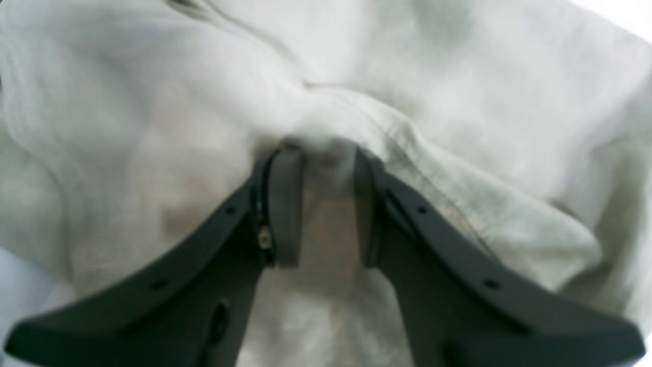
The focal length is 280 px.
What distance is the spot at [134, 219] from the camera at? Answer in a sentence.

Relative to the camera, the spot at [134, 219] sits at a depth of 11.3 cm.

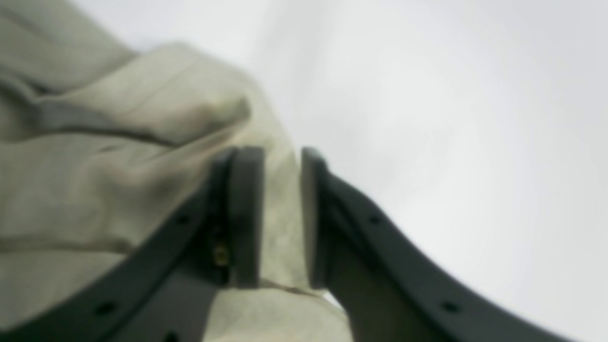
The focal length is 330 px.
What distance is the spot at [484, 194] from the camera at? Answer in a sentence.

Relative to the camera, the spot at [484, 194] sits at a depth of 24.4 cm.

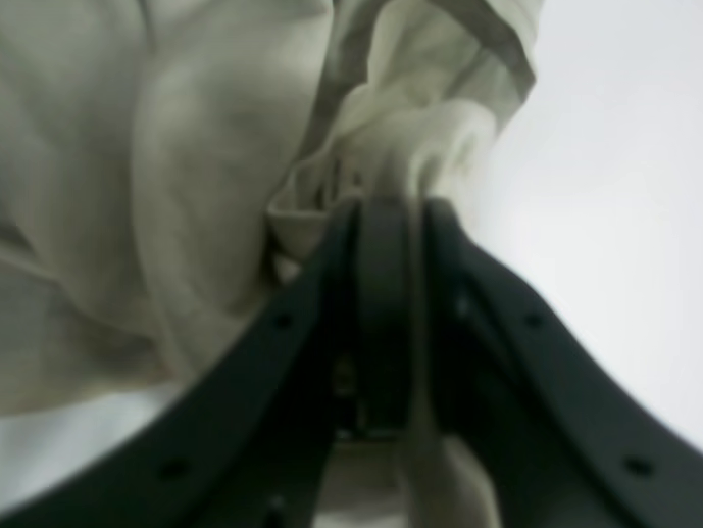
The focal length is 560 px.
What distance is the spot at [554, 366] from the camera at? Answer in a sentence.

Relative to the camera, the spot at [554, 366] sits at a depth of 7.2 cm.

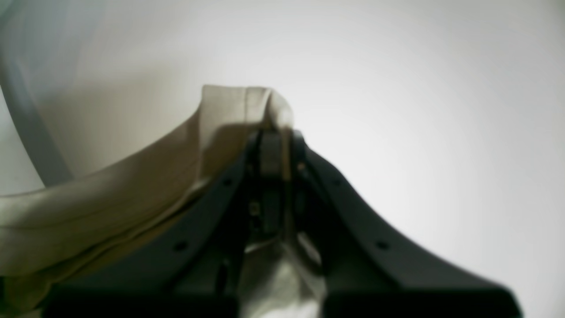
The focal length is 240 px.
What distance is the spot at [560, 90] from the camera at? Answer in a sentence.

Relative to the camera, the spot at [560, 90] sits at a depth of 20.7 cm.

